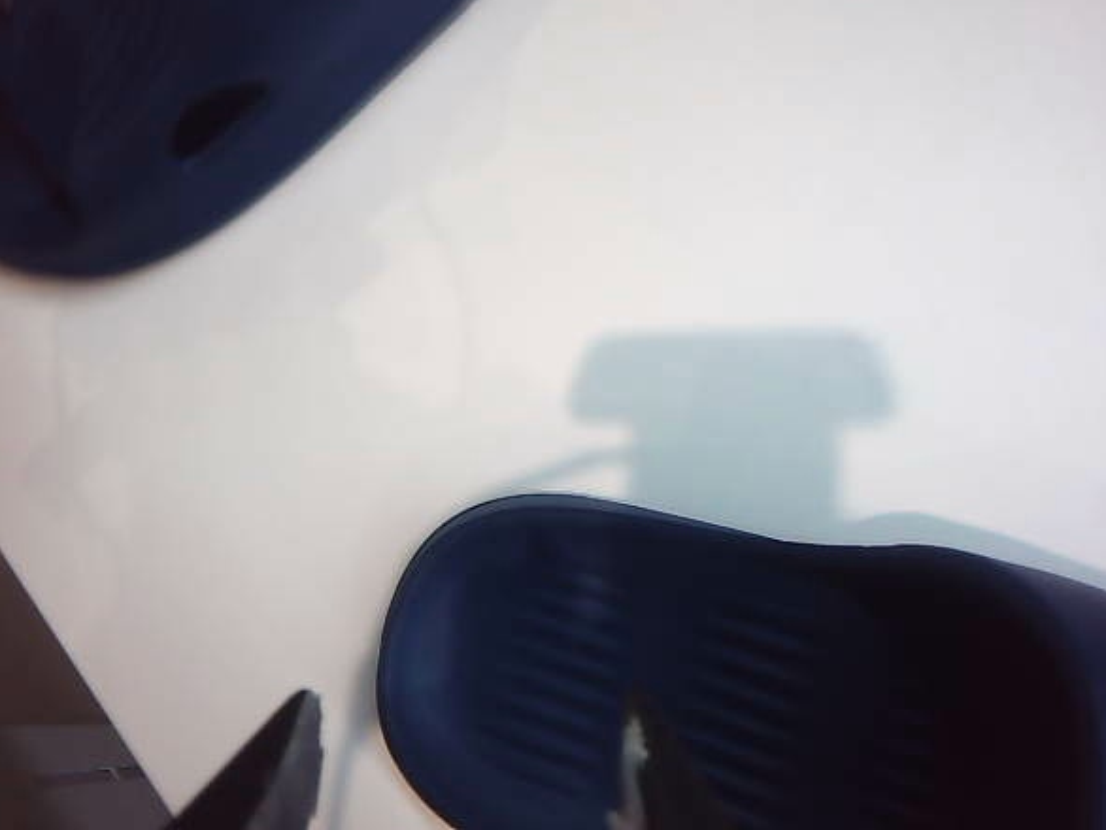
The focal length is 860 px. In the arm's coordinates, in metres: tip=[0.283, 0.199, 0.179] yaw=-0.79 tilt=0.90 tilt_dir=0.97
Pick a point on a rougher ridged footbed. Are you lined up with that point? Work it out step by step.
Rougher ridged footbed: pixel (846, 687)
Spot straight below the gripper: (635, 686)
Offset right in the image ≈ 0.049 m
Offset up in the image ≈ 0.002 m
Image right, in the arm's axes = (cos(yaw), sin(yaw)) = (cos(-0.79), sin(-0.79)) = (0.704, -0.710)
Image up, in the arm's axes = (-sin(yaw), cos(yaw)) = (0.710, 0.704)
Move = offset right · image right + offset up · image up = 0.049 · (0.704, -0.710) + 0.002 · (0.710, 0.704) = (0.036, -0.033) m
Target = tip + move = (0.283, 0.199) + (0.036, -0.033) = (0.319, 0.166) m
Distance to move = √(0.036² + (-0.033)²) = 0.049 m
Lined up (within 0.02 m)? 0.049 ≥ 0.02, so no
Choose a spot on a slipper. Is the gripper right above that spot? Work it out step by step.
Slipper: pixel (157, 70)
Spot straight below the gripper: (635, 686)
Offset right in the image ≈ -0.139 m
Offset up in the image ≈ 0.174 m
Image right, in the arm's axes = (cos(yaw), sin(yaw)) = (cos(-0.79), sin(-0.79)) = (0.704, -0.710)
Image up, in the arm's axes = (-sin(yaw), cos(yaw)) = (0.710, 0.704)
Move = offset right · image right + offset up · image up = -0.139 · (0.704, -0.710) + 0.174 · (0.710, 0.704) = (0.026, 0.221) m
Target = tip + move = (0.283, 0.199) + (0.026, 0.221) = (0.309, 0.420) m
Distance to move = √(0.026² + 0.221²) = 0.223 m
Lined up (within 0.02 m)? 0.223 ≥ 0.02, so no
